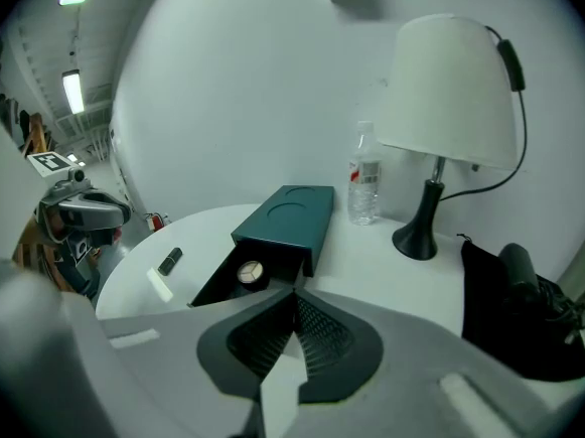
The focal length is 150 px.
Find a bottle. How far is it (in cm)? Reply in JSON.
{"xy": [366, 188], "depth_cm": 29.6}
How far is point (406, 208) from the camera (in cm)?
32.3
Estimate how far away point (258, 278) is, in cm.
22.4
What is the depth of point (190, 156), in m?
0.636
